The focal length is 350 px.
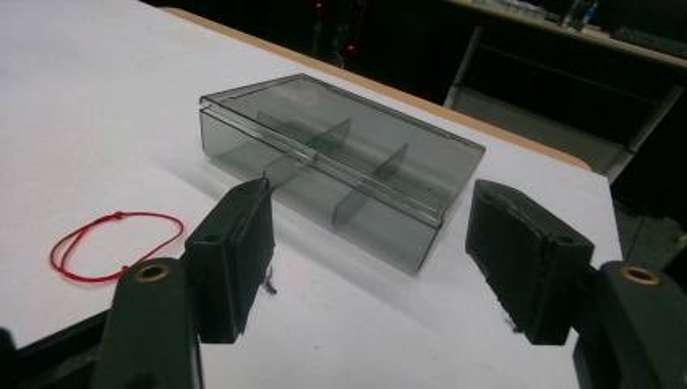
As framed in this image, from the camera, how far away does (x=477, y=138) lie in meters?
0.42

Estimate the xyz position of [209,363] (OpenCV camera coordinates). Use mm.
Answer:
(-59, 75, 156)

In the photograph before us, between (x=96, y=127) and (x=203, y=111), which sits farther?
(x=96, y=127)

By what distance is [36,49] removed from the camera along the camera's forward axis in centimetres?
38.1

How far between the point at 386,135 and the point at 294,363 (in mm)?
212

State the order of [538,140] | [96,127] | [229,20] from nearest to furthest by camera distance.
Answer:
[96,127] → [229,20] → [538,140]

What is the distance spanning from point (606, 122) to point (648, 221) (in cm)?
69.4

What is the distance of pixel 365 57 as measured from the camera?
2.01 metres

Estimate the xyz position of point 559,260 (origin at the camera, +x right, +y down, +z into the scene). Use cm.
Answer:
(4.3, 1.3, 7.0)

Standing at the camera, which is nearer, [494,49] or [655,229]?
[494,49]

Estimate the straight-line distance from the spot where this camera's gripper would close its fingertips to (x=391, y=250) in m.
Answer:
0.12

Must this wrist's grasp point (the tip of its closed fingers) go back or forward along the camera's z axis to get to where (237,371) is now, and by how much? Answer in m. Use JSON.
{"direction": "forward", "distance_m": 0.044}

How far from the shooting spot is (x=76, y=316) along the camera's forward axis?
0.526ft

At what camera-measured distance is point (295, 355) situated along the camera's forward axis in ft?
0.55

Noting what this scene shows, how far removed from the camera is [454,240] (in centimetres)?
26.1

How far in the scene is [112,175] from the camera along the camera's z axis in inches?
9.53

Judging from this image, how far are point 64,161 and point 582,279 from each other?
302 mm

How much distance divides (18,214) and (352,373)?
0.21m

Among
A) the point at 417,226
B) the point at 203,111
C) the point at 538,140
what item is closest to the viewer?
the point at 417,226

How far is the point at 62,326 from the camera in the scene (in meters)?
0.16

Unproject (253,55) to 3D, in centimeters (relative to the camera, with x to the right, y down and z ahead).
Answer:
(-12.7, -19.8, 50.1)

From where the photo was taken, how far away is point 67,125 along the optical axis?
10.98 inches

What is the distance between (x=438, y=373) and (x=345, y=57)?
2.07 meters

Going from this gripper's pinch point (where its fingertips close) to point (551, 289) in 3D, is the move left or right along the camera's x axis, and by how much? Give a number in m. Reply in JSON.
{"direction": "right", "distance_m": 0.034}

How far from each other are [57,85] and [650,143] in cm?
186.9

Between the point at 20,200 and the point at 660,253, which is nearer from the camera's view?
the point at 20,200

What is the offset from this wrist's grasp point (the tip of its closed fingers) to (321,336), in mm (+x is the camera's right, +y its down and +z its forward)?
(-20, 65, 66)
